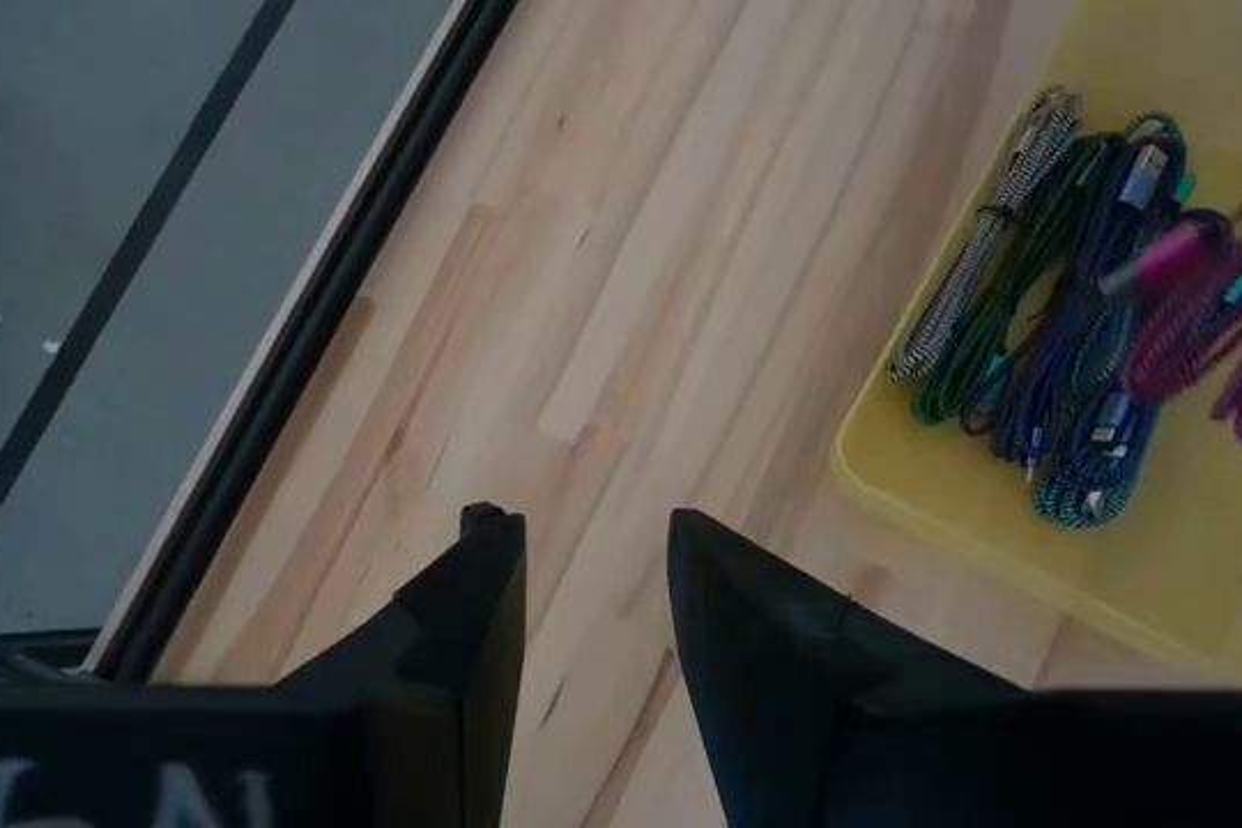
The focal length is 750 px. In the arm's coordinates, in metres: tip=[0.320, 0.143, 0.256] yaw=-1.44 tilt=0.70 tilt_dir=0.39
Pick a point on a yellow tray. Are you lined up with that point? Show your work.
Yellow tray: pixel (1162, 576)
Where the gripper would land, going straight down: (684, 632)
Error right in the image ≈ 0.206 m
Error up in the image ≈ 0.019 m
Image right, in the arm's axes = (cos(yaw), sin(yaw)) = (cos(-1.44), sin(-1.44)) = (0.130, -0.991)
Image up, in the arm's axes = (-sin(yaw), cos(yaw)) = (0.991, 0.130)
Move = error right · image right + error up · image up = 0.206 · (0.130, -0.991) + 0.019 · (0.991, 0.130) = (0.046, -0.202) m
Target = tip + move = (0.320, 0.143) + (0.046, -0.202) = (0.366, -0.059) m
Distance to move = √(0.046² + (-0.202)²) = 0.207 m
Lined up (within 0.02 m)? 0.207 ≥ 0.02, so no
